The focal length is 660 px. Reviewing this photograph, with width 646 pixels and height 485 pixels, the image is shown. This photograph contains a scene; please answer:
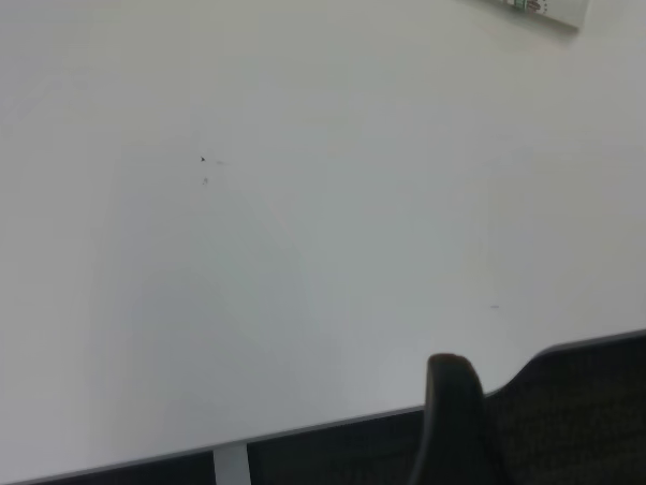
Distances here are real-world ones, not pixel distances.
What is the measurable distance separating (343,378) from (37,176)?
0.310 metres

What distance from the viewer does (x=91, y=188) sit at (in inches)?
21.89

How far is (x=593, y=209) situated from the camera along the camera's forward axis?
1.760ft

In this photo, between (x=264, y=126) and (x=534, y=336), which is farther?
(x=264, y=126)

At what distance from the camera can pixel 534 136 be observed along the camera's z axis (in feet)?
1.871

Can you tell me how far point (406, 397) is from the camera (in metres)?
0.470

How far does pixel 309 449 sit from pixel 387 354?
2.788 feet

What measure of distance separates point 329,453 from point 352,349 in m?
0.845

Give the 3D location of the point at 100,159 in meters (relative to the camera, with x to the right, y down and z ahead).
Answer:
(-0.190, -0.071, 0.569)

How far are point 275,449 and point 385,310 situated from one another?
857mm

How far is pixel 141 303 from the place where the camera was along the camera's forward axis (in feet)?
1.669

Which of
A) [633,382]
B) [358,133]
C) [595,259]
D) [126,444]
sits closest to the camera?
[126,444]

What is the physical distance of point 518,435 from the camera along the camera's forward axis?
1.299 meters

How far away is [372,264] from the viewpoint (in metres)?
0.519

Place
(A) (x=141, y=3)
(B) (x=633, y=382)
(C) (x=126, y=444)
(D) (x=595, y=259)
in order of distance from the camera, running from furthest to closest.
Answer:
(B) (x=633, y=382), (A) (x=141, y=3), (D) (x=595, y=259), (C) (x=126, y=444)

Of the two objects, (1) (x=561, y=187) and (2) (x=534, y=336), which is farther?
(1) (x=561, y=187)

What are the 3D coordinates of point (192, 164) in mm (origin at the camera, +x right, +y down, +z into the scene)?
(-111, -66, 565)

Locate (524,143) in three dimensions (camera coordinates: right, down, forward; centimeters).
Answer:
(17.3, -8.6, 56.8)

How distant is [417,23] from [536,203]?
21.6 cm

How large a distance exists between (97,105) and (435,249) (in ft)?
1.066

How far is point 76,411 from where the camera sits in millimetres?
472

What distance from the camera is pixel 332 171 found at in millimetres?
559

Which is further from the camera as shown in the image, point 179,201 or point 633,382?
point 633,382
